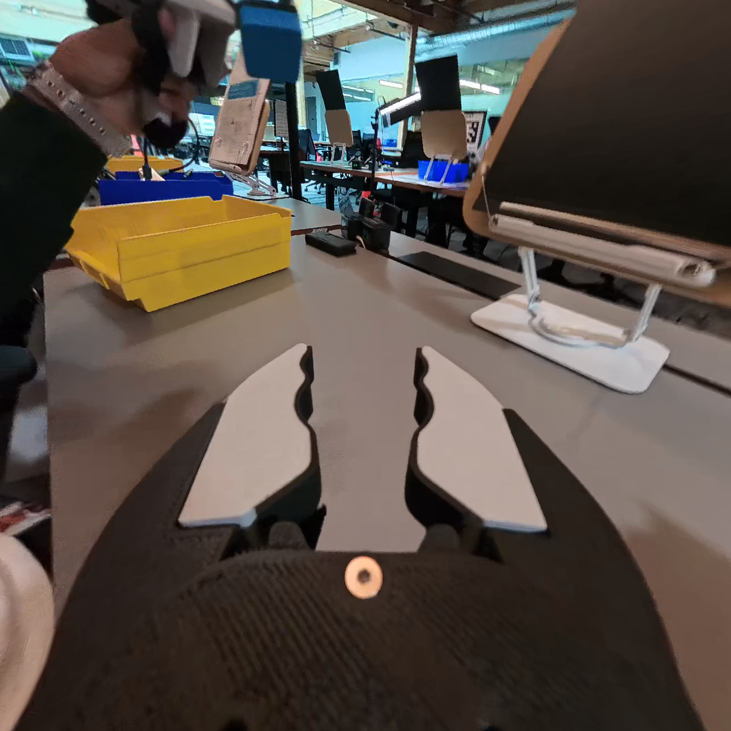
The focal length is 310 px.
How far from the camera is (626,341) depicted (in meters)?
0.401

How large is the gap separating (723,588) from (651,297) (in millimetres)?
259

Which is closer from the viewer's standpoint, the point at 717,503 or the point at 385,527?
the point at 385,527

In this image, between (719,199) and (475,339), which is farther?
(475,339)

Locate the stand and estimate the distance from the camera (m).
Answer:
(570, 344), 0.410 m

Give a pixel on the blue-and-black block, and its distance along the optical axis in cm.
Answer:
[271,47], 26.6 cm

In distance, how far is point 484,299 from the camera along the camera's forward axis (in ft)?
1.743

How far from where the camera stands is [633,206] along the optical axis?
0.284 meters

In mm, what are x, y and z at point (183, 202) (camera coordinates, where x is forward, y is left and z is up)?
(583, 346, 309)

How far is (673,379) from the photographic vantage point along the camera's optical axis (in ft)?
1.211

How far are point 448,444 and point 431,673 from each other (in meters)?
0.047

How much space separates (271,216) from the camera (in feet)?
1.671

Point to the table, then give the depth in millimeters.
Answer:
(355, 316), 457 millimeters

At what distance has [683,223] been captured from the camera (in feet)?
0.857

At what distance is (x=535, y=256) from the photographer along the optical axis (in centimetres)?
326.7

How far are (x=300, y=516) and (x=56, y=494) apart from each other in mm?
253

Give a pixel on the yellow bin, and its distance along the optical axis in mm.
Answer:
(177,249), 419 mm

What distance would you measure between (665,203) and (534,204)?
0.368 feet

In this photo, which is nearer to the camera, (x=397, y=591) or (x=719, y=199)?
(x=397, y=591)

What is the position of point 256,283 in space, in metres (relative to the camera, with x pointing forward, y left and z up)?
(0.533, 0.189, 0.142)

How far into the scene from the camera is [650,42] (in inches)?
11.24
